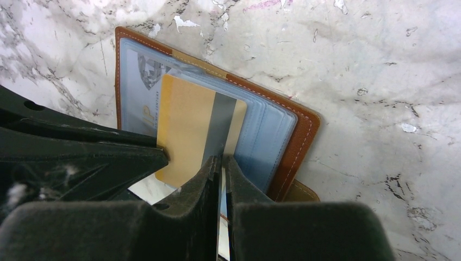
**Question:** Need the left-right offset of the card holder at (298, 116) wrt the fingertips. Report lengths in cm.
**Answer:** Right 3.9 cm.

